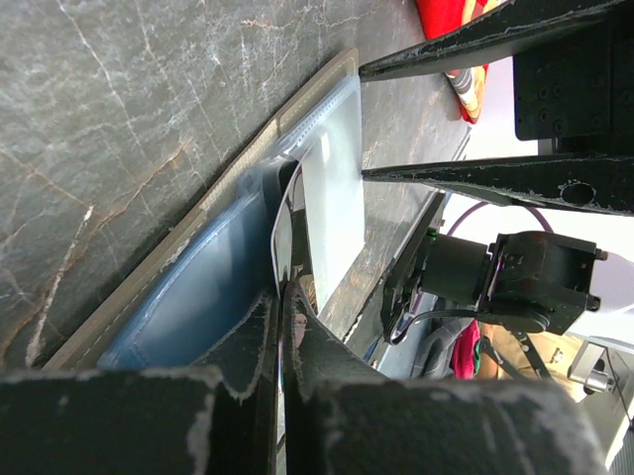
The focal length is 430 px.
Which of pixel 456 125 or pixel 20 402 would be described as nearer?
pixel 20 402

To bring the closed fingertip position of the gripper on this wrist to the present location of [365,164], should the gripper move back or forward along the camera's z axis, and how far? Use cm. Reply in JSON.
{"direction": "forward", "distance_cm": 8.7}

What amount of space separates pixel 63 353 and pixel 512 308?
0.37m

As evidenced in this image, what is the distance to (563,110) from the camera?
7.20 inches

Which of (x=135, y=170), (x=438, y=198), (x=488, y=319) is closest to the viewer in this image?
(x=135, y=170)

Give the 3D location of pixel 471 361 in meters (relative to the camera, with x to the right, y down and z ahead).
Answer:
(0.271, 0.221, 0.778)

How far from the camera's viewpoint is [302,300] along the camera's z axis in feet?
0.40

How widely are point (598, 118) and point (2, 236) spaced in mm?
195

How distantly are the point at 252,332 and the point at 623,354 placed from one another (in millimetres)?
1027

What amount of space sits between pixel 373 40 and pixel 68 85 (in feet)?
0.53

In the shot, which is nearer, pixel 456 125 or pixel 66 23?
pixel 66 23

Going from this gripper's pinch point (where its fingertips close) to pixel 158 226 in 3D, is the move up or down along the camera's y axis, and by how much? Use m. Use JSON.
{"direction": "up", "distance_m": 0.022}

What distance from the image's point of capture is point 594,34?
0.16 m

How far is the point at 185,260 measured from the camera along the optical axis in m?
0.10

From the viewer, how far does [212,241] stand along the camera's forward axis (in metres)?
0.11

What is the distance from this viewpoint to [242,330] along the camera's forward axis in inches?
3.85

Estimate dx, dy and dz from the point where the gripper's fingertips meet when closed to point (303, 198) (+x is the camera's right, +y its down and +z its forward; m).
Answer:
(0.008, -0.033, 0.002)

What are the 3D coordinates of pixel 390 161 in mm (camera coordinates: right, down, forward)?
(48, -50, 285)

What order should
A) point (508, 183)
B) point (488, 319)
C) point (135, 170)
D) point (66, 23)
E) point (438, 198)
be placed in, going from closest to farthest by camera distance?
1. point (66, 23)
2. point (135, 170)
3. point (508, 183)
4. point (488, 319)
5. point (438, 198)

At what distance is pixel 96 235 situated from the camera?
0.09 meters

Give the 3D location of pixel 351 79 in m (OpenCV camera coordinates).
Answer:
(0.013, -0.060, 0.165)

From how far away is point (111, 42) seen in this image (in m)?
0.08

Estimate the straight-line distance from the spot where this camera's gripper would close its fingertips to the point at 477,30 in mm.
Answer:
117

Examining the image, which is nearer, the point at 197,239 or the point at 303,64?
the point at 197,239

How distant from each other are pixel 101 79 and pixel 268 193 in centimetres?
6.0

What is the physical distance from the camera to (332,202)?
0.17 m
